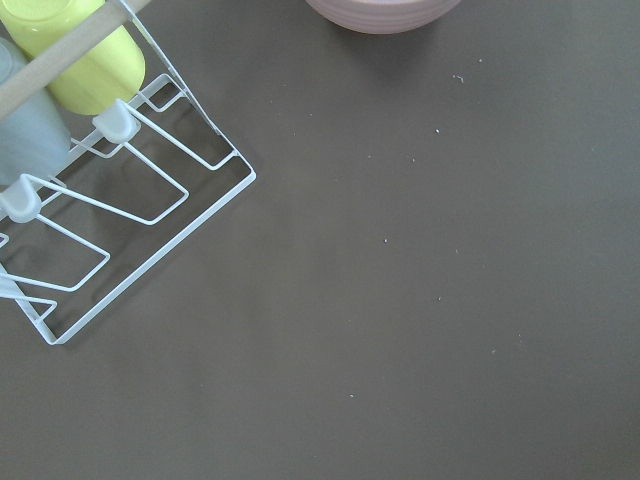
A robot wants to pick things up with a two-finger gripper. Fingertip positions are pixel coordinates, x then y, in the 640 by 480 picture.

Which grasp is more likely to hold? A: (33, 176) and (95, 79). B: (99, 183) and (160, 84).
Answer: B

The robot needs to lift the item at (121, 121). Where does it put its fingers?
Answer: [[84, 143], [181, 117]]

